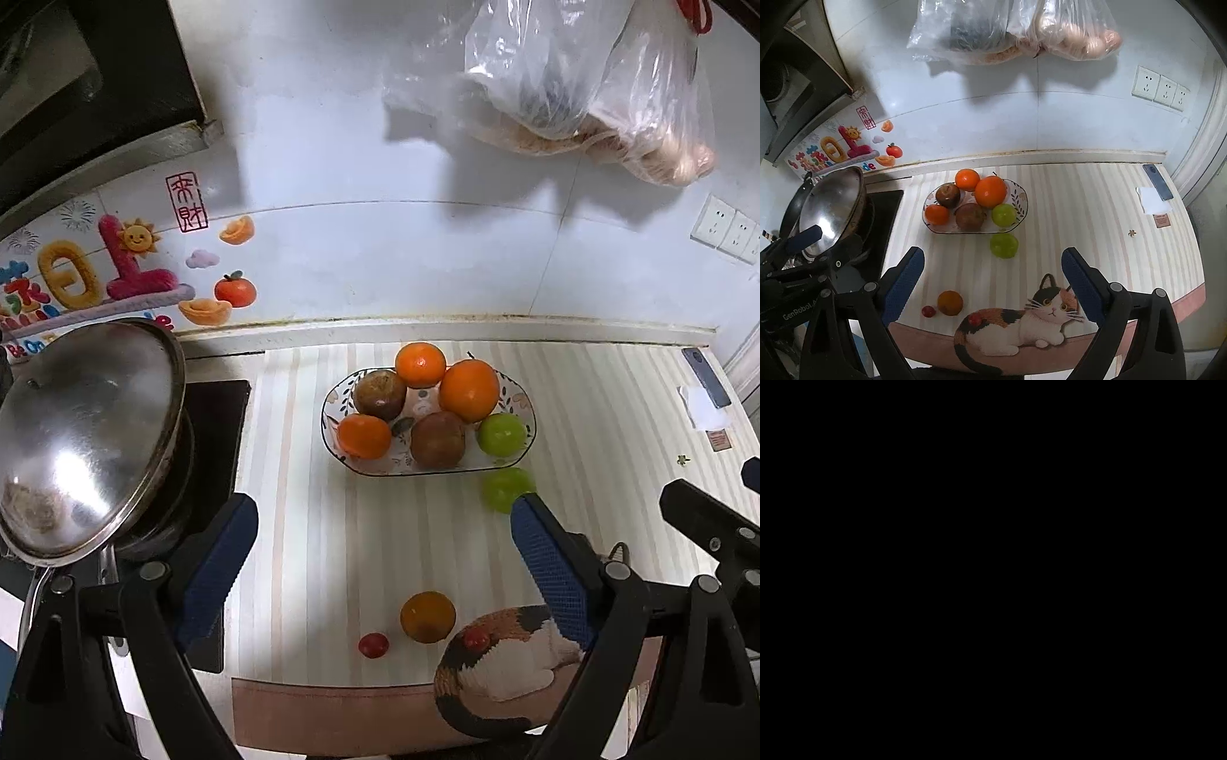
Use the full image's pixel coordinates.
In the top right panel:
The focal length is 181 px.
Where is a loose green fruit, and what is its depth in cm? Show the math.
Position in the image: (1004, 245)
Endpoints: (989, 246), (1018, 246)
Apparent size = 1018 - 989 = 29 px
Physical size ≈ 6.2 cm
Distance from the camera = focal length * physical size / apparent size = 181 * 6.2 / 29 = 38.7 cm
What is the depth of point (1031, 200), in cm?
47.4
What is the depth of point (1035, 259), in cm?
38.5
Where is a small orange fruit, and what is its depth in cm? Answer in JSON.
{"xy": [950, 302], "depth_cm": 30.7}
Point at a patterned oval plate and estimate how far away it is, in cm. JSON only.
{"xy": [1022, 194], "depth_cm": 45.9}
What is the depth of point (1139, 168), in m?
0.480
